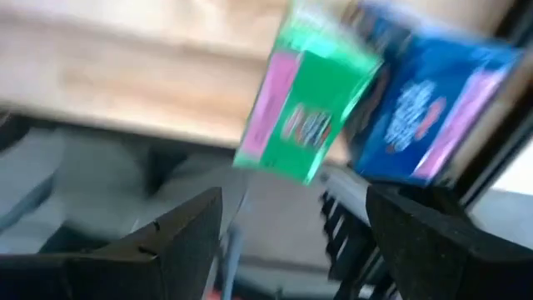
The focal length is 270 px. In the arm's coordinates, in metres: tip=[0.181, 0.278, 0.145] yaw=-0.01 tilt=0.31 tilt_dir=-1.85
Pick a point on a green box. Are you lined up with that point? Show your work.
Green box: at (304, 105)
Spot straight below the gripper: (298, 149)
Error right in the image ≈ 0.002 m
Error up in the image ≈ 0.024 m
Image right, in the arm's axes = (cos(yaw), sin(yaw)) = (cos(-0.01), sin(-0.01)) = (1.000, -0.010)
Image up, in the arm's axes = (-sin(yaw), cos(yaw)) = (0.010, 1.000)
Move = error right × image right + error up × image up = 0.002 × (1.000, -0.010) + 0.024 × (0.010, 1.000) = (0.002, 0.024) m
Target = tip + move = (0.181, 0.278) + (0.002, 0.024) = (0.183, 0.302) m
Distance to move = √(0.002² + 0.024²) = 0.024 m
Lined up (within 0.02 m)? 0.024 ≥ 0.02, so no
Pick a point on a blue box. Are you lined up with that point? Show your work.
Blue box: at (425, 108)
Spot straight below the gripper: (298, 149)
Error right in the image ≈ 0.054 m
Error up in the image ≈ 0.025 m
Image right, in the arm's axes = (cos(yaw), sin(yaw)) = (cos(-0.01), sin(-0.01)) = (1.000, -0.010)
Image up, in the arm's axes = (-sin(yaw), cos(yaw)) = (0.010, 1.000)
Move = error right × image right + error up × image up = 0.054 × (1.000, -0.010) + 0.025 × (0.010, 1.000) = (0.054, 0.024) m
Target = tip + move = (0.181, 0.278) + (0.054, 0.024) = (0.235, 0.302) m
Distance to move = √(0.054² + 0.024²) = 0.059 m
Lined up (within 0.02 m)? 0.059 ≥ 0.02, so no
